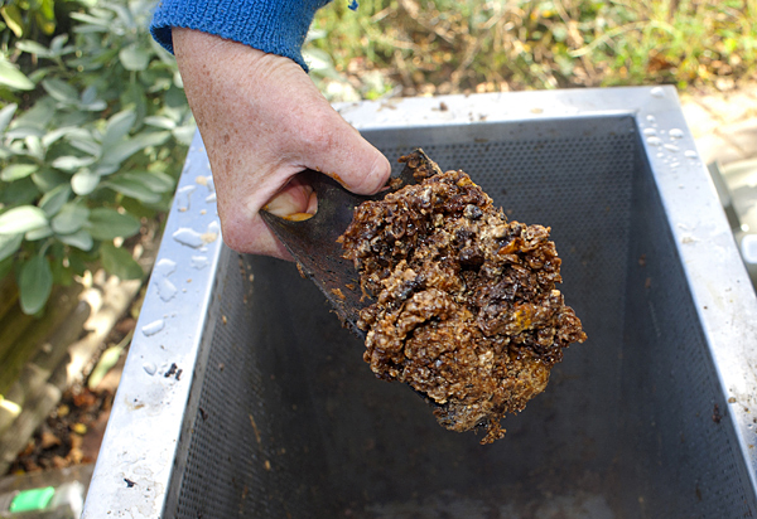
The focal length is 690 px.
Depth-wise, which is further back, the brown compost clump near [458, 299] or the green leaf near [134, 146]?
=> The green leaf
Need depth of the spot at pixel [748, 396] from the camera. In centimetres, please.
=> 37.6 centimetres
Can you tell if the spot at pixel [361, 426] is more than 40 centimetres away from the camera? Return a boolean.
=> True
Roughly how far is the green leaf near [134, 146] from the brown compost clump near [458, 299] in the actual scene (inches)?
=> 13.3 inches
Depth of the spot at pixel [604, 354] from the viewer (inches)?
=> 21.7 inches
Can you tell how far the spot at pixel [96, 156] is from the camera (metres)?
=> 0.581 metres
